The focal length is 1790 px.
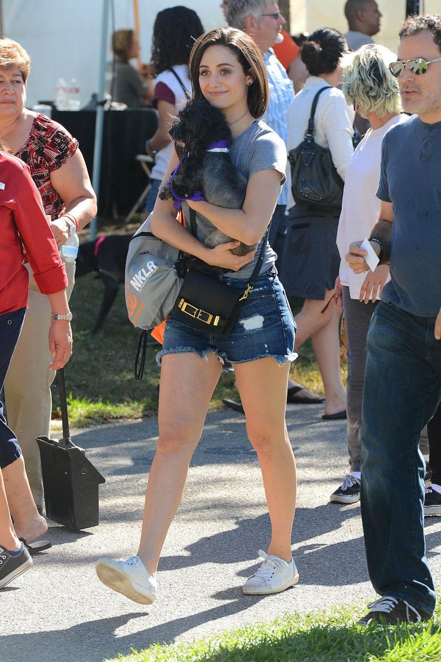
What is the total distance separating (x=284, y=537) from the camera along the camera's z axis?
682cm

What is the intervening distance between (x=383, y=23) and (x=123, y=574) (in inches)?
699

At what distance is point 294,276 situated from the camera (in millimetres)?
11852

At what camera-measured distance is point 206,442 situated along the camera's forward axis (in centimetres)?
1142

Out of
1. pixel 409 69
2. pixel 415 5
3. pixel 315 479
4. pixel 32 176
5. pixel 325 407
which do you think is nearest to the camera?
pixel 409 69

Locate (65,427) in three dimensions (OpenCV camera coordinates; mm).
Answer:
(-708, 442, 8195)

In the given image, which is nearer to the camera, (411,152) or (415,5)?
(411,152)

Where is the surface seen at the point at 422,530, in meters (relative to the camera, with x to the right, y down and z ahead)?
(0.67, 0.66, 5.94)

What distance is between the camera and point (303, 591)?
268 inches

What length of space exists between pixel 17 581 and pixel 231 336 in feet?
4.63

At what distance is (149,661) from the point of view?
5.34 m

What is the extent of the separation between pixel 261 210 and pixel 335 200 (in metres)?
4.70

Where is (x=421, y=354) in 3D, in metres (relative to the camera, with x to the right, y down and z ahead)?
(0.67, 0.08, 5.93)

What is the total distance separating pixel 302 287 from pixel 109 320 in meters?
6.74

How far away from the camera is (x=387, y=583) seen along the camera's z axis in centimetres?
593

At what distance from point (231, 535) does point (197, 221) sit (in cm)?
202

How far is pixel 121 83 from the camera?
2533 cm

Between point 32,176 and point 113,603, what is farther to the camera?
point 32,176

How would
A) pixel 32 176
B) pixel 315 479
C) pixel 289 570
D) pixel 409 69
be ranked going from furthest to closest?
1. pixel 315 479
2. pixel 32 176
3. pixel 289 570
4. pixel 409 69

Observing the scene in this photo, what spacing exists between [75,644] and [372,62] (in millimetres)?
3507

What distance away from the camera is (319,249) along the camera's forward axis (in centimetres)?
1156

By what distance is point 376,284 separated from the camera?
684cm
